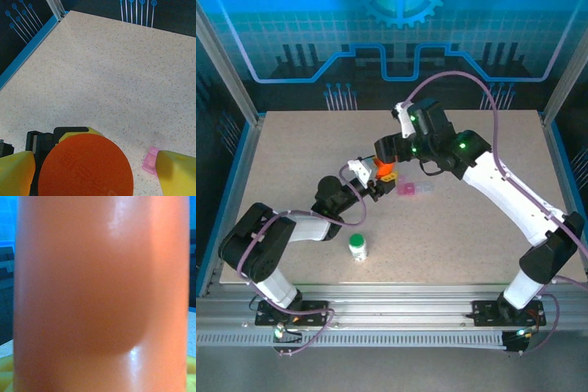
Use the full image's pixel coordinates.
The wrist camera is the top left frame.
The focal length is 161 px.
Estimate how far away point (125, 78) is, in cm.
47.4
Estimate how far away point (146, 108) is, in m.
0.417
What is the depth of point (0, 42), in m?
0.592
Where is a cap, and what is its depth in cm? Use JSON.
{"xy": [83, 157], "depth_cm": 8.6}
